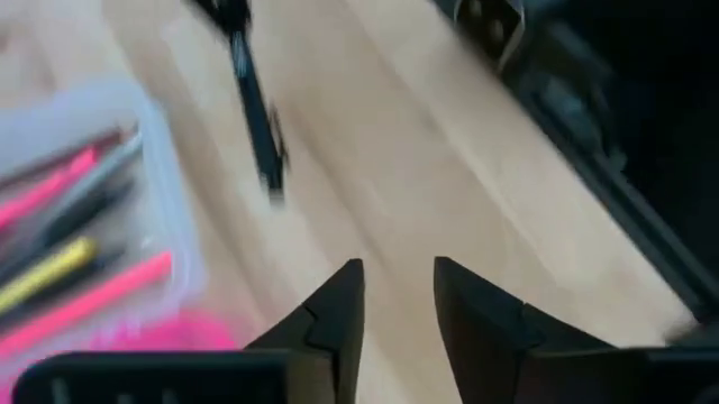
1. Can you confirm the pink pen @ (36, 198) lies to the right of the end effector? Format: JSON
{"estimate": false}
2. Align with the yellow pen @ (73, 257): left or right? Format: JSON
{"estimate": "left"}
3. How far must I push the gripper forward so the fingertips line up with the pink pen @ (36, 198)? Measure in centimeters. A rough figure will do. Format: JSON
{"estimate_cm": 10}
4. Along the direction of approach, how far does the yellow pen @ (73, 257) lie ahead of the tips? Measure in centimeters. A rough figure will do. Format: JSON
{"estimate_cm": 8}
